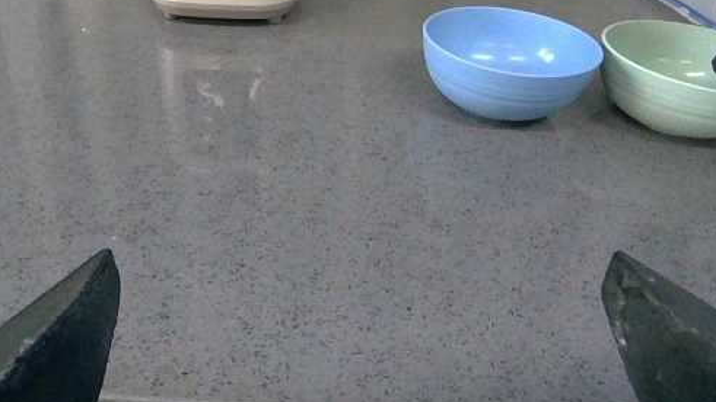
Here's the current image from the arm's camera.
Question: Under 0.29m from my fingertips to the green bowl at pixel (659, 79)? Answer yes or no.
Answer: no

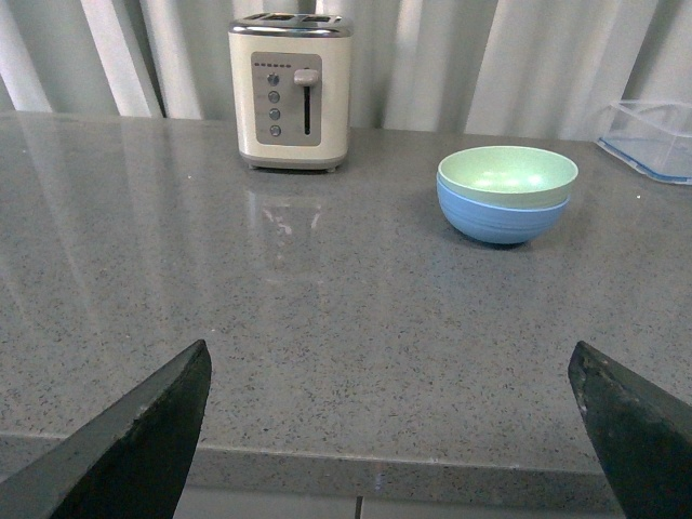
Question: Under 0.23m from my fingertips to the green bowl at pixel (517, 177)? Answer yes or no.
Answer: no

